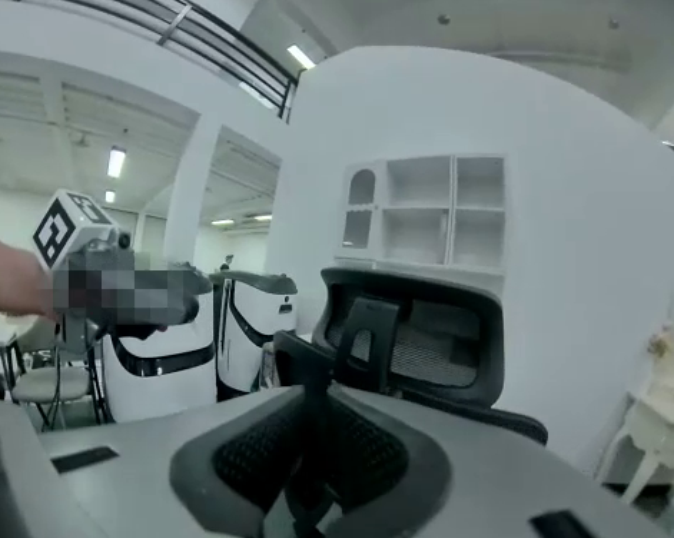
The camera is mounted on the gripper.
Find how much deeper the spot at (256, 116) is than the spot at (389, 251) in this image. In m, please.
0.53 metres

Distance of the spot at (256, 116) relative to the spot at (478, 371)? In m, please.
2.60 metres

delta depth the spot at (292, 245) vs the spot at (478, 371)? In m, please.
1.75 metres

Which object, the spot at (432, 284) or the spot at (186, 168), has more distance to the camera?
The spot at (186, 168)

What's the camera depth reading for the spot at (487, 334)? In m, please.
0.25 metres

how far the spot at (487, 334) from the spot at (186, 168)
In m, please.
2.10 metres

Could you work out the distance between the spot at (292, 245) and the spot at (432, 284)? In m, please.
1.85 metres

